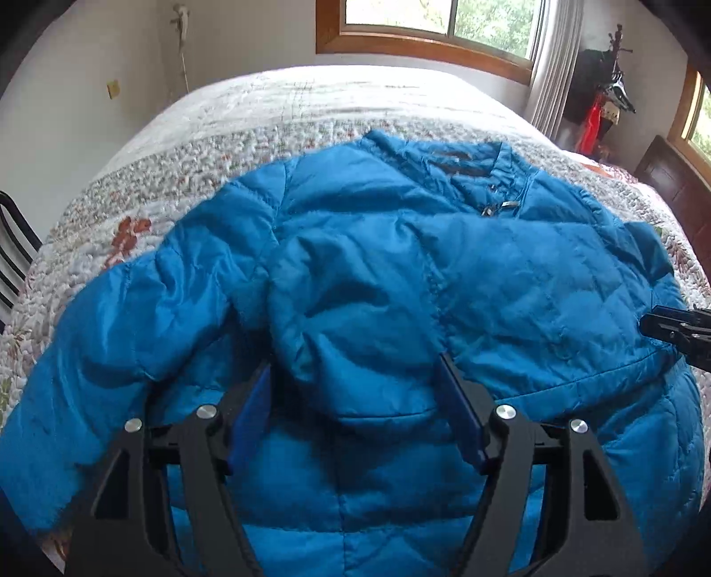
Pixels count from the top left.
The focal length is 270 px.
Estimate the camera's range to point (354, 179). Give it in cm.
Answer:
20.1
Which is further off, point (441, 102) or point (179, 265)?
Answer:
point (441, 102)
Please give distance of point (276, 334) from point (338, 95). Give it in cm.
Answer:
53.5
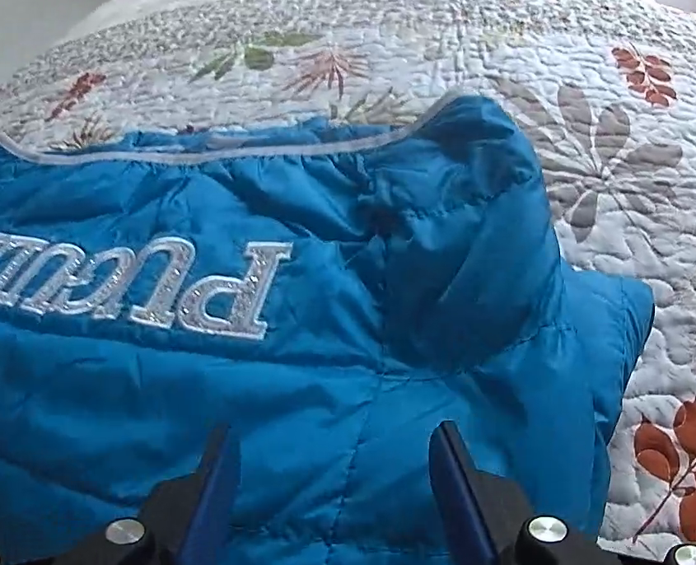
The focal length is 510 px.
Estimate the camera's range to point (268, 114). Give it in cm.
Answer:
38.2
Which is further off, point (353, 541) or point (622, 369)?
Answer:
point (622, 369)
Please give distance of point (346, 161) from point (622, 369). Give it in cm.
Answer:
15.9
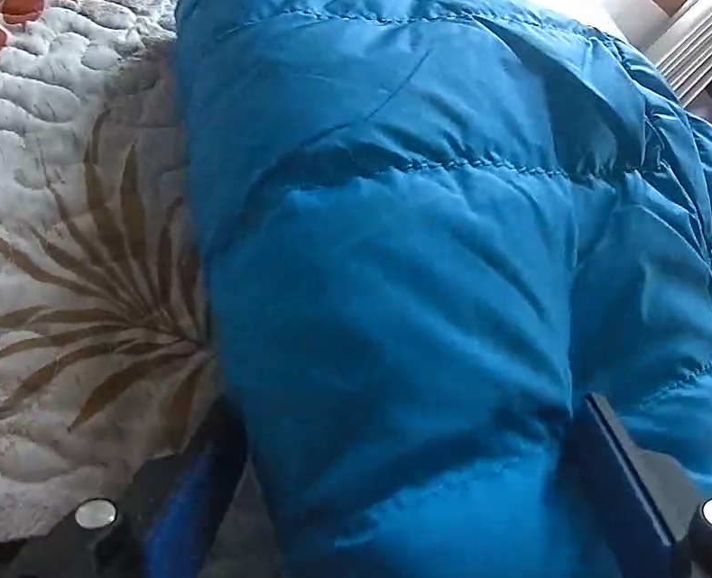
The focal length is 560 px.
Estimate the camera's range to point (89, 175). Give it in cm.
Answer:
16.4
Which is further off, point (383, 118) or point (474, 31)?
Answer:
point (474, 31)
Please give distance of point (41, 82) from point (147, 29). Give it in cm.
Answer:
6.1
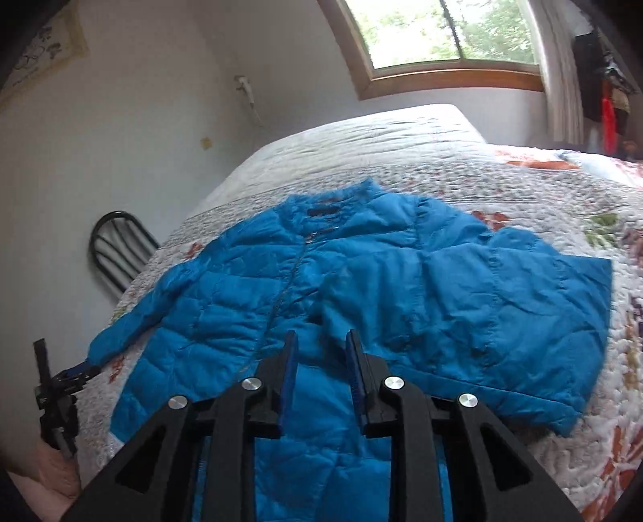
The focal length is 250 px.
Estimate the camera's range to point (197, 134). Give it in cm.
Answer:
134.3
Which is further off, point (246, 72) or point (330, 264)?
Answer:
point (246, 72)
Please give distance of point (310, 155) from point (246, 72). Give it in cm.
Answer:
141.6
